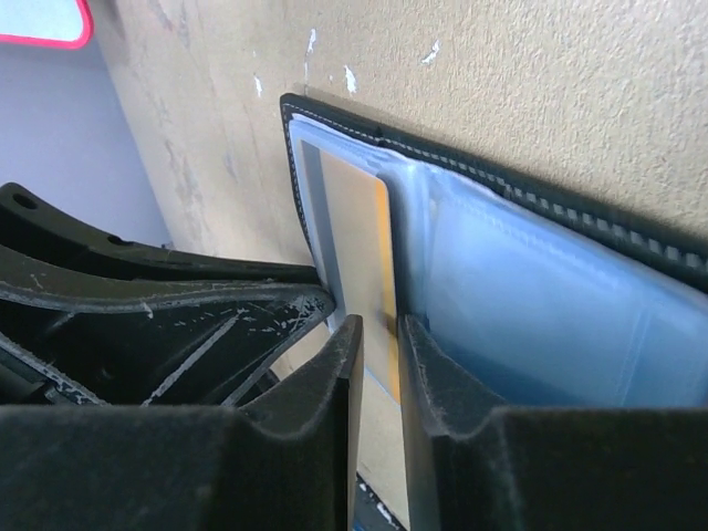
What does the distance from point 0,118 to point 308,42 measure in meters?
0.513

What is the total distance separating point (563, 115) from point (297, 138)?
0.095 meters

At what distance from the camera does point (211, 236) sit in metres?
0.387

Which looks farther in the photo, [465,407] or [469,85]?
[469,85]

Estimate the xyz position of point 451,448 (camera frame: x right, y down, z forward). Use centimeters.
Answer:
(0.9, 1.7, 4.4)

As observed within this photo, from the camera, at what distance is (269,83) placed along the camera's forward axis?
186mm

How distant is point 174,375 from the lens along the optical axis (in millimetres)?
173

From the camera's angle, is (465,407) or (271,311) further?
(271,311)

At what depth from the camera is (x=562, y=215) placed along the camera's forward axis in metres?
0.089

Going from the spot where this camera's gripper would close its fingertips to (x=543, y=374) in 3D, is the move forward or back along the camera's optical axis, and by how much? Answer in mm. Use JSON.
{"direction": "back", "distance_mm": 44}

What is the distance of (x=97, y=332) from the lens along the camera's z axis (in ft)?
0.533

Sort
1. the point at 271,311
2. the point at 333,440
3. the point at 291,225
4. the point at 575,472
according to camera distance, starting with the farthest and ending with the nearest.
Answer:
the point at 291,225 → the point at 271,311 → the point at 333,440 → the point at 575,472

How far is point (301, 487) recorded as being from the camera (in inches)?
2.14

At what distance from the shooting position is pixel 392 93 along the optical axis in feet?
0.404

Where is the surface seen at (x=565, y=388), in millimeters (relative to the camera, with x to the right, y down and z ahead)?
(46, 27, 100)

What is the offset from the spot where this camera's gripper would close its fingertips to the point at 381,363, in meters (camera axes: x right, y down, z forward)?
(0.002, 0.019, 0.031)

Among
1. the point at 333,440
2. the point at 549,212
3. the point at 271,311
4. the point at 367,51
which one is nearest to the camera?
the point at 333,440

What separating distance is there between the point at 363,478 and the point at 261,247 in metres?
0.149

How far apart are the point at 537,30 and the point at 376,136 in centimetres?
5.4

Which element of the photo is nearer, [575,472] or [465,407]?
[575,472]

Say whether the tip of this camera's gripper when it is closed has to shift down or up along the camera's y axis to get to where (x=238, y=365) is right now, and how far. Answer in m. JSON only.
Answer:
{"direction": "down", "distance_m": 0.020}

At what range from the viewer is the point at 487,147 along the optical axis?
102 millimetres

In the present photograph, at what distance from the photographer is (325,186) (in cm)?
15.4

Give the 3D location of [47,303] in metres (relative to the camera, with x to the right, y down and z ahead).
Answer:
(-0.089, 0.011, 0.145)

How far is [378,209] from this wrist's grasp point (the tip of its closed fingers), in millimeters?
38

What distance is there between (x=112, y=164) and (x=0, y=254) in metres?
0.482

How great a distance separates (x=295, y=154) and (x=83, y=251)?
8.4cm
